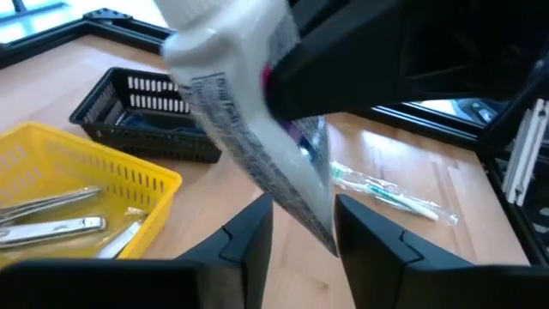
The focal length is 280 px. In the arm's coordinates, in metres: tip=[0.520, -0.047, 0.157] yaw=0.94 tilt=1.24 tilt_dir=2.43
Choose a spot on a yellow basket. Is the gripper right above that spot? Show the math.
Yellow basket: pixel (54, 163)
Where the gripper would land: (302, 205)
Error right in the image ≈ -0.194 m
Error up in the image ≈ 0.122 m
Image right, in the arm's axes = (cos(yaw), sin(yaw)) = (cos(0.94), sin(0.94)) = (0.590, 0.808)
Image up, in the arm's axes = (-sin(yaw), cos(yaw)) = (-0.808, 0.590)
Move = error right × image right + error up × image up = -0.194 × (0.590, 0.808) + 0.122 × (-0.808, 0.590) = (-0.213, -0.085) m
Target = tip + move = (0.520, -0.047) + (-0.213, -0.085) = (0.307, -0.132) m
Length of the move = √((-0.213)² + (-0.085)²) = 0.229 m
Lined up (within 0.02 m)? 0.229 ≥ 0.02, so no
